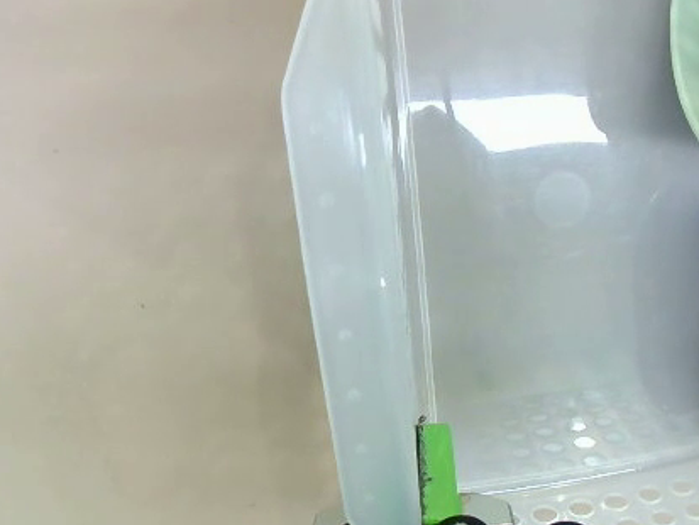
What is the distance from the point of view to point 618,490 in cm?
18.5

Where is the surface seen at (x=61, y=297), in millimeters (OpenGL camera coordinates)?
(-87, -10, -171)

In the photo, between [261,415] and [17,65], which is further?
[261,415]

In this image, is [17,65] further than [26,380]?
No

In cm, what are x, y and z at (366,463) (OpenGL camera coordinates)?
(0.2, -3.1, -9.1)

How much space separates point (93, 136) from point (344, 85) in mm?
106

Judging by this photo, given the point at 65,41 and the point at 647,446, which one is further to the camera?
the point at 647,446

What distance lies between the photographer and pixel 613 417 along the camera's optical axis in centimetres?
18.6

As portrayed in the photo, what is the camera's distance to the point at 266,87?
0.515ft

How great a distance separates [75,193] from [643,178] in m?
0.166

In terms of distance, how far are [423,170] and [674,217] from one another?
8.1 centimetres

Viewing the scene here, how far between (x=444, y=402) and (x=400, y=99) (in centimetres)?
9.3

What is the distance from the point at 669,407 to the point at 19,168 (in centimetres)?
22.5

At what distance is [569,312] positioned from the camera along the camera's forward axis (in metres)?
0.180

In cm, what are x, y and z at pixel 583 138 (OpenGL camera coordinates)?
(6.7, 3.6, -16.5)

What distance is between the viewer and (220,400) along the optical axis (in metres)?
0.182

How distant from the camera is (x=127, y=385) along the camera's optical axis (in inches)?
7.07

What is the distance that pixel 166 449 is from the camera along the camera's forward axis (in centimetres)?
18.7

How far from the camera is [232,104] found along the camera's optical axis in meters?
0.157

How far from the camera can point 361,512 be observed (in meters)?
0.092
